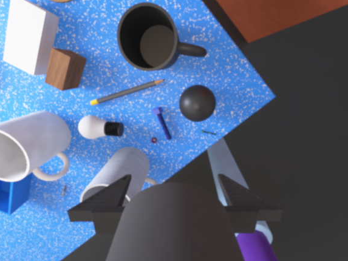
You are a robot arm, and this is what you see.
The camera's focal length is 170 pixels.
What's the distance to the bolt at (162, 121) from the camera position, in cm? ~29.6 cm
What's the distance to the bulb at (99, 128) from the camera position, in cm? ~28.4 cm
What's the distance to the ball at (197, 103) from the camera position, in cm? ~23.6 cm
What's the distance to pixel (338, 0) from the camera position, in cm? ~38.1 cm
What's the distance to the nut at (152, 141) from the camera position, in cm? ~32.0 cm
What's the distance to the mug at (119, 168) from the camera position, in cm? ~26.2 cm
